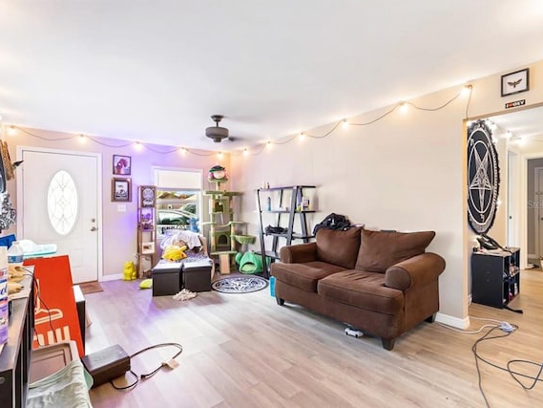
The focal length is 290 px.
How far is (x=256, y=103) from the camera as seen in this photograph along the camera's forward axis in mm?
3321

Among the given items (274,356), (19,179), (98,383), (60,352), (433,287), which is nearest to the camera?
(60,352)

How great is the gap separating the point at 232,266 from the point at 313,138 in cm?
282

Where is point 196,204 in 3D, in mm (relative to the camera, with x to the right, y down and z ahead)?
(-1553, -2, 5871)

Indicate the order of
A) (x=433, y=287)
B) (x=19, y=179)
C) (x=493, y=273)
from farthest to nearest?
(x=19, y=179) → (x=493, y=273) → (x=433, y=287)

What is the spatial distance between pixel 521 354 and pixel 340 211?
225cm

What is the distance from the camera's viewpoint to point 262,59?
7.66 ft

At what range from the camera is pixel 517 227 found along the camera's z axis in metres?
4.86

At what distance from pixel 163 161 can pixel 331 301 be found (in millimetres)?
4062

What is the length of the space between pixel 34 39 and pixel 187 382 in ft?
8.69

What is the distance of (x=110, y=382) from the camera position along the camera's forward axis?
2.02 m

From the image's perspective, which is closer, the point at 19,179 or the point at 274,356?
the point at 274,356

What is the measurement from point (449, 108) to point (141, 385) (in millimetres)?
3622

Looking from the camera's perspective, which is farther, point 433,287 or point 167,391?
point 433,287

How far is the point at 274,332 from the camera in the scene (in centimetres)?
277

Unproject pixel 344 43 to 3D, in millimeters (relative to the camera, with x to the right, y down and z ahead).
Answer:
(534, -1181, 2104)

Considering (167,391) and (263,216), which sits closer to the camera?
(167,391)

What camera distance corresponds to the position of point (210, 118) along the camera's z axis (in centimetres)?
383

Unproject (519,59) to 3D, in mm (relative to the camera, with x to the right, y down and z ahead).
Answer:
(2037, -1184, 2354)

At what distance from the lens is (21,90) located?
9.35ft

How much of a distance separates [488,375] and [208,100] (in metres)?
3.47

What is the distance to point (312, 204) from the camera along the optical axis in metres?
4.39

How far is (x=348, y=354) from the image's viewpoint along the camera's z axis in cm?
238
